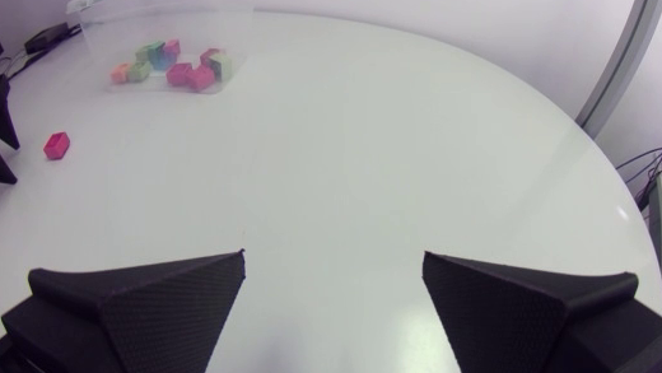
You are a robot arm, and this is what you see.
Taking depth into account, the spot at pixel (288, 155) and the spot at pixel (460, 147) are 21.8 centimeters apart.
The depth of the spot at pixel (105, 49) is 29.9 centimeters.
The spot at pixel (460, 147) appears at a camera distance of 34.8 centimeters.
